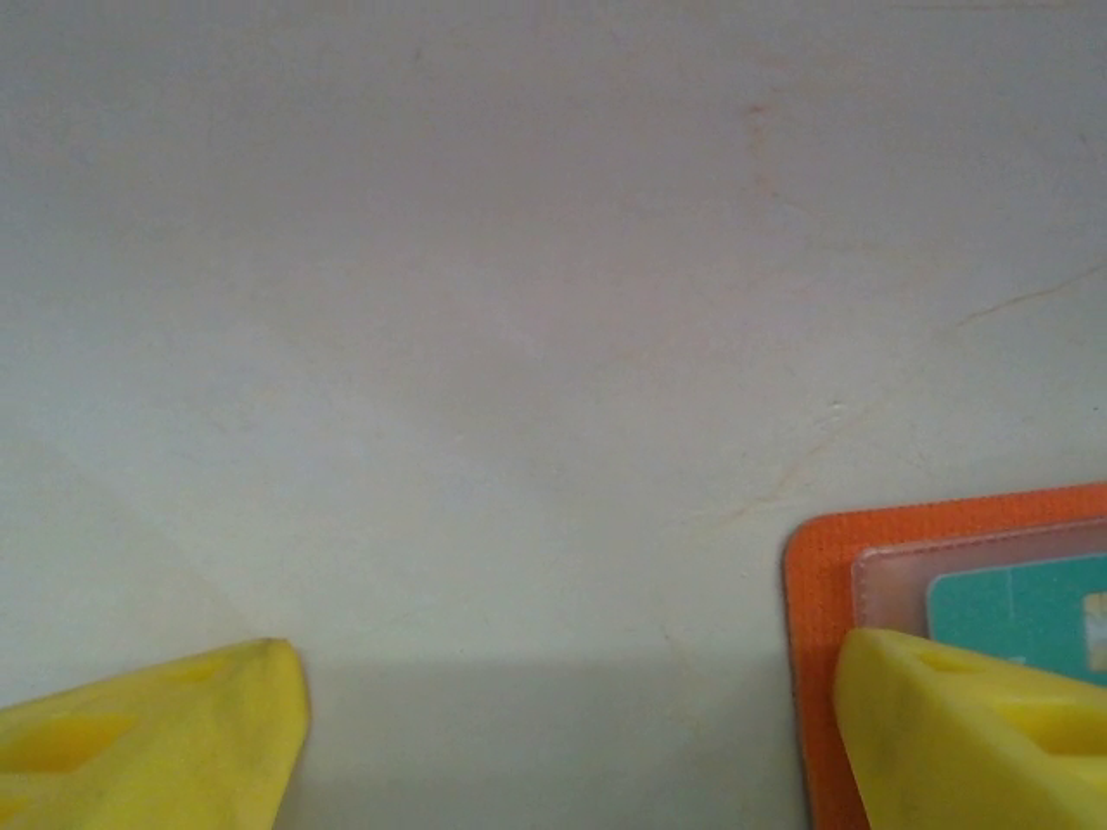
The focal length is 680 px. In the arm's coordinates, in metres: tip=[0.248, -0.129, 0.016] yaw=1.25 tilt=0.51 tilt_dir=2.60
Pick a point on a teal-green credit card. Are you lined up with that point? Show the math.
Teal-green credit card: pixel (1035, 614)
Going straight down, the gripper lands at: (563, 660)
Gap right in the picture ≈ 0.069 m
Gap up in the picture ≈ 0.004 m
Picture right, in the arm's axes = (cos(yaw), sin(yaw)) = (cos(1.25), sin(1.25)) = (0.315, 0.949)
Picture up, in the arm's axes = (-sin(yaw), cos(yaw)) = (-0.949, 0.315)
Move = gap right × picture right + gap up × picture up = 0.069 × (0.315, 0.949) + 0.004 × (-0.949, 0.315) = (0.018, 0.067) m
Target = tip + move = (0.248, -0.129) + (0.018, 0.067) = (0.266, -0.062) m
Distance to move = √(0.018² + 0.067²) = 0.069 m
Lined up (within 0.02 m)? 0.069 ≥ 0.02, so no
